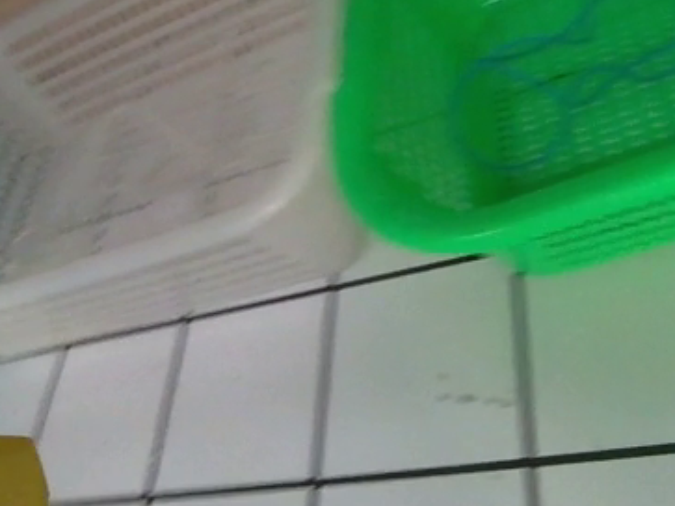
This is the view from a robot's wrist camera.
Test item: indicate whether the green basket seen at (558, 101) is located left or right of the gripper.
Right.
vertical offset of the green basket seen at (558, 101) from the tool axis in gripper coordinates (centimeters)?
Down 5.0cm.
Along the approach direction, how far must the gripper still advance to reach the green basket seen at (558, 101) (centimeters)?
About 29.4cm.
